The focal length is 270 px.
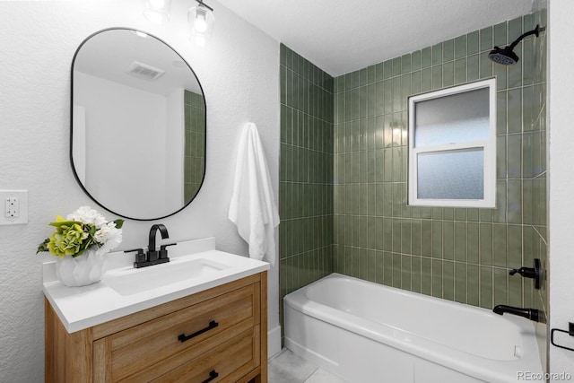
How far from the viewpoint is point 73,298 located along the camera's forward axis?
943mm

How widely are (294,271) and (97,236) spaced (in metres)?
1.60

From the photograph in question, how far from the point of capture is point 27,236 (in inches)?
41.7

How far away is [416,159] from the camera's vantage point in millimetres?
2334

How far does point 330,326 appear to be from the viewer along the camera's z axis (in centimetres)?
190

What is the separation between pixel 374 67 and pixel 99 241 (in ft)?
8.34

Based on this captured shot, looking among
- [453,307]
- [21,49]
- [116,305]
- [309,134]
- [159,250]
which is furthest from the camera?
[309,134]

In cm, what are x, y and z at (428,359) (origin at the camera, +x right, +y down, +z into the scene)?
(77, 91, 147)

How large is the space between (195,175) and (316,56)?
1.61 m

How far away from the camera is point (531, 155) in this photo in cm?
170

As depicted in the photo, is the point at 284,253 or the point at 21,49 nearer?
the point at 21,49

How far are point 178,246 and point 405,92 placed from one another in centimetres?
217

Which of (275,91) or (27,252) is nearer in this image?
(27,252)

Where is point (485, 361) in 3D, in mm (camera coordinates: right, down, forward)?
(1014, 865, 1380)

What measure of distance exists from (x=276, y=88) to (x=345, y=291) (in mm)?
1947

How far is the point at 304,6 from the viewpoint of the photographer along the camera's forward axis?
1773 millimetres

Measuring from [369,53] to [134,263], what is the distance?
2373mm

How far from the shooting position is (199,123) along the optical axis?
5.32 feet

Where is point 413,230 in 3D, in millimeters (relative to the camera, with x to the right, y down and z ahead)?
(1081, 336, 2303)

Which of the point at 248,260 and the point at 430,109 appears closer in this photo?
the point at 248,260

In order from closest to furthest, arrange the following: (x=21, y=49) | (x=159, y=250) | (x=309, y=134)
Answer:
(x=21, y=49) < (x=159, y=250) < (x=309, y=134)

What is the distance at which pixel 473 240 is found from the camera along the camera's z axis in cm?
204

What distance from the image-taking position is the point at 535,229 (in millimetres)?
1541
